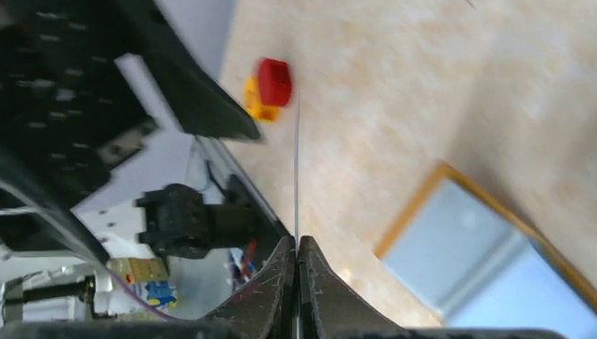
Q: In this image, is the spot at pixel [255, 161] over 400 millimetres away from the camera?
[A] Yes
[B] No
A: A
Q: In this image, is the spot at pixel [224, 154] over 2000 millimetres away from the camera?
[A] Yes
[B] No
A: B
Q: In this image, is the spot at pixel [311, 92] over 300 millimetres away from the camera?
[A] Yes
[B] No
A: A
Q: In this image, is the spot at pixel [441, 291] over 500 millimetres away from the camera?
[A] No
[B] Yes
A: A
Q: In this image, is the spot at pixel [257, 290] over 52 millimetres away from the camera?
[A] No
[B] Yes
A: B
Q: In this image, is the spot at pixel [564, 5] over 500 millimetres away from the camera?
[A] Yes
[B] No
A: B
